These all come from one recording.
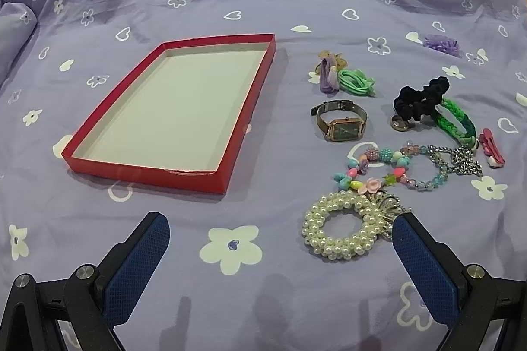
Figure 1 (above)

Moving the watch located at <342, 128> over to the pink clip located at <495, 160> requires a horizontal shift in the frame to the right.
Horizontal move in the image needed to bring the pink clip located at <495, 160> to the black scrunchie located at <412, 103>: left.
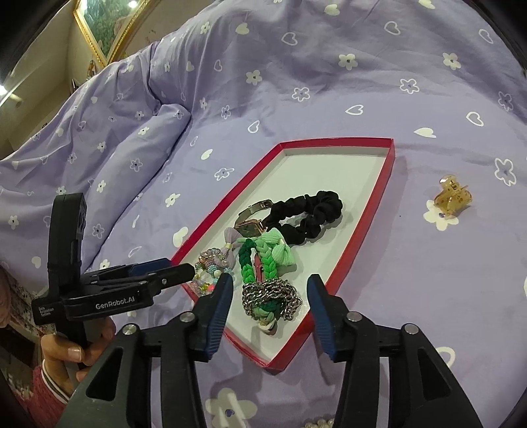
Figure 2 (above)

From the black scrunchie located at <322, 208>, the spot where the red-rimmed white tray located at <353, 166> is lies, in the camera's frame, 6.3 cm to the right, 6.4 cm up and 5.2 cm forward.
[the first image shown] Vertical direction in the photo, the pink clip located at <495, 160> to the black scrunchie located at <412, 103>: up.
